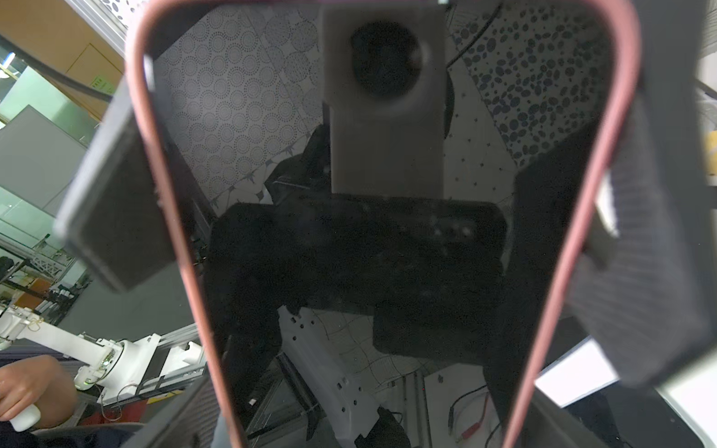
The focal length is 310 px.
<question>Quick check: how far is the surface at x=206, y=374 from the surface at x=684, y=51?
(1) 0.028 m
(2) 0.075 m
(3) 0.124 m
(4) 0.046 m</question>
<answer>(3)</answer>
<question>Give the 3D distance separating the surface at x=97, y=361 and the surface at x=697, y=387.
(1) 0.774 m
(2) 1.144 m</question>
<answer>(2)</answer>
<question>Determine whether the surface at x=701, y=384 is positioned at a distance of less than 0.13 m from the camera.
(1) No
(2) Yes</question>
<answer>(1)</answer>
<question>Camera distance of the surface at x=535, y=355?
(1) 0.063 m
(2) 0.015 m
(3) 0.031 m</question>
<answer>(1)</answer>
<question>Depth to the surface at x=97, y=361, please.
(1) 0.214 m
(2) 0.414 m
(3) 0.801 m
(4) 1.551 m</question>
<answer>(3)</answer>
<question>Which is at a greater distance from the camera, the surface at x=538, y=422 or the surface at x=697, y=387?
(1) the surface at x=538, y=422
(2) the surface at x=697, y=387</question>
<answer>(2)</answer>
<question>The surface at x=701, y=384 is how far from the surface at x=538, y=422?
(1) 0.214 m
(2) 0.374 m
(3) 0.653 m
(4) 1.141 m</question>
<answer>(2)</answer>
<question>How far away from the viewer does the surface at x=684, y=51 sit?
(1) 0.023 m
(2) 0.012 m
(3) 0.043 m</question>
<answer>(3)</answer>
